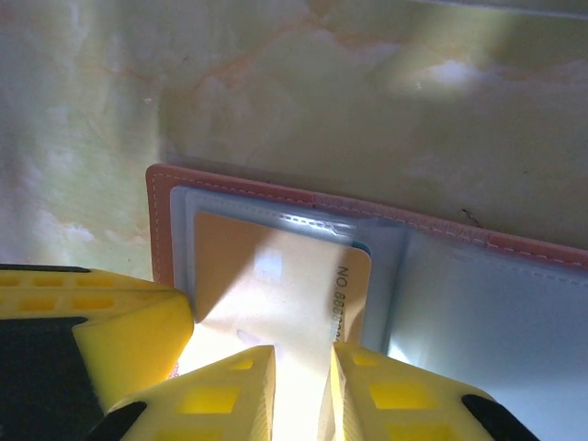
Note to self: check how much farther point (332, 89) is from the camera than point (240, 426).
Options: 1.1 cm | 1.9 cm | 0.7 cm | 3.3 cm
3.3 cm
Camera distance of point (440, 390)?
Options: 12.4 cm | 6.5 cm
6.5 cm
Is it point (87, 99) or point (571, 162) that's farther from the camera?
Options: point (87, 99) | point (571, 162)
point (87, 99)
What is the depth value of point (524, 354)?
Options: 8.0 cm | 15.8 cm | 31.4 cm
8.0 cm
